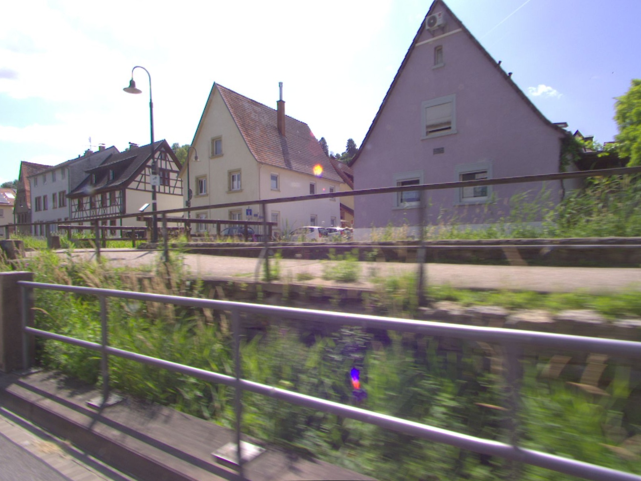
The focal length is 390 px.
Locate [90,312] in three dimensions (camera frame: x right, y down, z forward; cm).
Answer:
(-324, 98, 563)

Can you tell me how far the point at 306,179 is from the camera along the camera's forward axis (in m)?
32.6

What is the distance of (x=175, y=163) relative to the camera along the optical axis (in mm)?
43676

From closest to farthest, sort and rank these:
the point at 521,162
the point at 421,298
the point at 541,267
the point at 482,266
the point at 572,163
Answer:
the point at 421,298 → the point at 541,267 → the point at 482,266 → the point at 521,162 → the point at 572,163

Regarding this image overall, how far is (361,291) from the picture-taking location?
3833 mm

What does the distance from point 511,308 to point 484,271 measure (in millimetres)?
1990

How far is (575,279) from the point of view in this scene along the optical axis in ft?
13.3

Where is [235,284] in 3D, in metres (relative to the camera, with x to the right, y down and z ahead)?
(-1.04, 0.52, 4.85)

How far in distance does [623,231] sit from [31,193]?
65161 mm

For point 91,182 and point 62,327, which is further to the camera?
point 91,182

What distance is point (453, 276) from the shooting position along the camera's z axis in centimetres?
468

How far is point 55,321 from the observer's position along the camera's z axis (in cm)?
531

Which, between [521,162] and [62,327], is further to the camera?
[521,162]

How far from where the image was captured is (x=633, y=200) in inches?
309

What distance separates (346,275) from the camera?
441 centimetres

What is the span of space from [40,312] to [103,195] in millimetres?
41074

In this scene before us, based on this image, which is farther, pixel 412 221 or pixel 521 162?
pixel 412 221

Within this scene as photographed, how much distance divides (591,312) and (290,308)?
2.82m

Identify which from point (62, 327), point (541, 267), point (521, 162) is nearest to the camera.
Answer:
point (62, 327)

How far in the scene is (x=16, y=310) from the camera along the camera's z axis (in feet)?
15.2

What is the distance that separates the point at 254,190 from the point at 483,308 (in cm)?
2560

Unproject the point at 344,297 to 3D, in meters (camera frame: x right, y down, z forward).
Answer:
(0.25, 0.55, 3.95)

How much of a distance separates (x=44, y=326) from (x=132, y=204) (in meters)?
37.6
